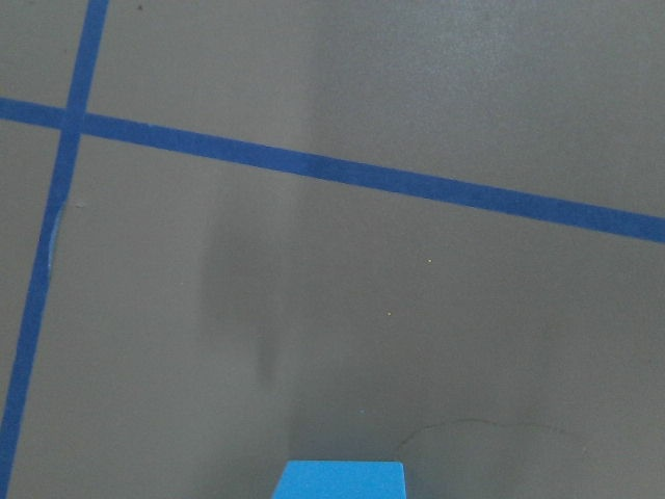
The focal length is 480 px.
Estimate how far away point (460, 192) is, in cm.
20.6
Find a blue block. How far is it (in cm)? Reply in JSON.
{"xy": [306, 478], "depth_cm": 19.3}
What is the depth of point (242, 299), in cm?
21.6
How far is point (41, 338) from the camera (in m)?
0.225
